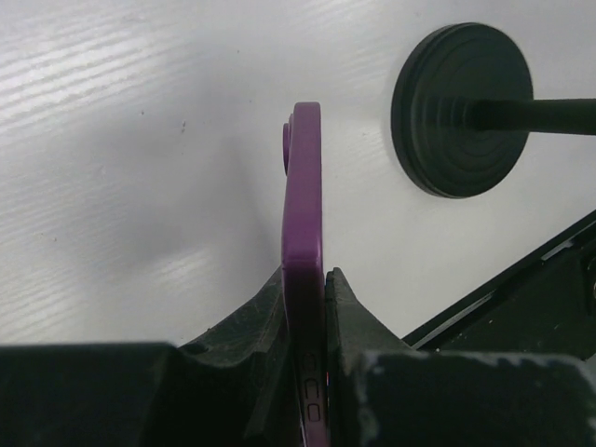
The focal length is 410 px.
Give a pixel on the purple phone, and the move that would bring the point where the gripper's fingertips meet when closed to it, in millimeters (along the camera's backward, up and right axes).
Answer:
(304, 214), offset (63, 20, -5)

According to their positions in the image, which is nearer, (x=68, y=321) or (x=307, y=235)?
(x=307, y=235)

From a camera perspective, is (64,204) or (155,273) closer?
(64,204)

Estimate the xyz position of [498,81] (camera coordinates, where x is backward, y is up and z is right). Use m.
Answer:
(-0.253, 0.092, 0.131)

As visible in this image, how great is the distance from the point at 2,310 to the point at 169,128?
0.376 feet

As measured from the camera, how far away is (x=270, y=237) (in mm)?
238

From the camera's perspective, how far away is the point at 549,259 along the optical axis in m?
0.348

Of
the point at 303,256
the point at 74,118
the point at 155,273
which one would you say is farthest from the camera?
the point at 155,273

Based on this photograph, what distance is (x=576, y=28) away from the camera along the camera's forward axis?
0.955 feet

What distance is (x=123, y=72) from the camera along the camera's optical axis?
192mm

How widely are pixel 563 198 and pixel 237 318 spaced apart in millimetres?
343

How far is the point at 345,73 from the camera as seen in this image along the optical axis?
23.1 cm

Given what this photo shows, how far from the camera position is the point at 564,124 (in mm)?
198

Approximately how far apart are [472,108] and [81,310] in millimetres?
252

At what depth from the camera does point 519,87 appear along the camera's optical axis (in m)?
0.261

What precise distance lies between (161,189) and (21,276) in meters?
0.074

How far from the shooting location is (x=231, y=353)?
0.238ft

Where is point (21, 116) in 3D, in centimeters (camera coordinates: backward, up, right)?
(-18.2, 4.6, -11.8)
